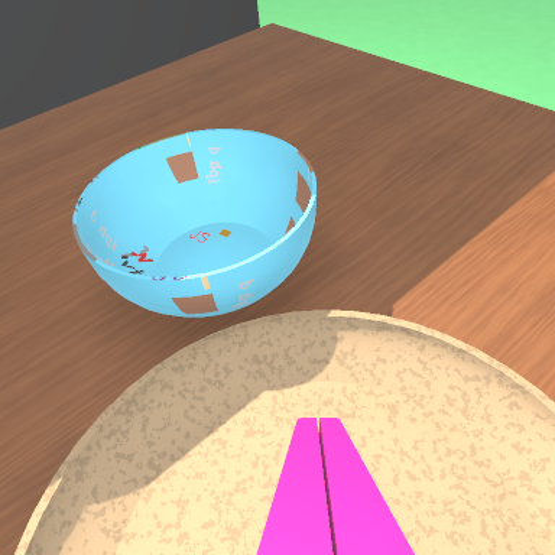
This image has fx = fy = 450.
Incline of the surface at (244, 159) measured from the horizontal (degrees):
79
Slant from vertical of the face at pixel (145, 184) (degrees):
14
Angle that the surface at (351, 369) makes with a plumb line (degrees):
65
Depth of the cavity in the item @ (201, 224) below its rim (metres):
0.053
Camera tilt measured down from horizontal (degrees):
47
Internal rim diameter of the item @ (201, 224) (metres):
0.122
